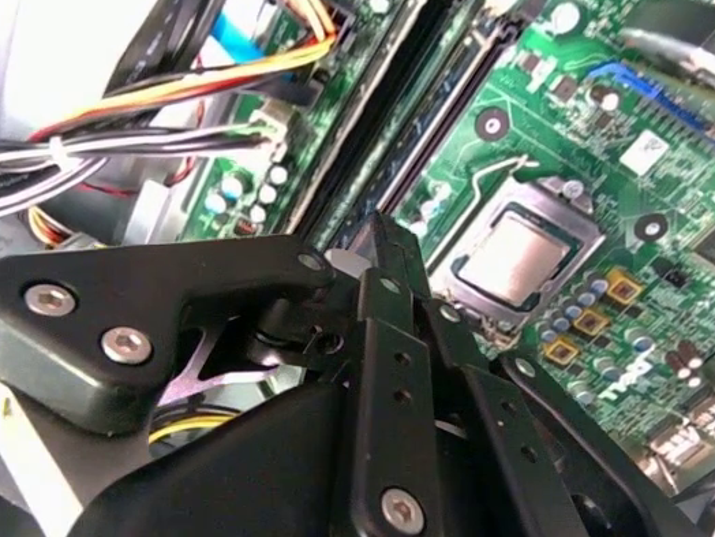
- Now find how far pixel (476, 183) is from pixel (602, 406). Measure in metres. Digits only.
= 0.131
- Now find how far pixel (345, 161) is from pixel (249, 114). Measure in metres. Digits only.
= 0.038
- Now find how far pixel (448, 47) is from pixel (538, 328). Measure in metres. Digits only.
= 0.121
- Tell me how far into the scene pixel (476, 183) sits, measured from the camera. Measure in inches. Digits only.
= 8.0
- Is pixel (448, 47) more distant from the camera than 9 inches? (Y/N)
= N
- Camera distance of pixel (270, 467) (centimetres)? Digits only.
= 7.0
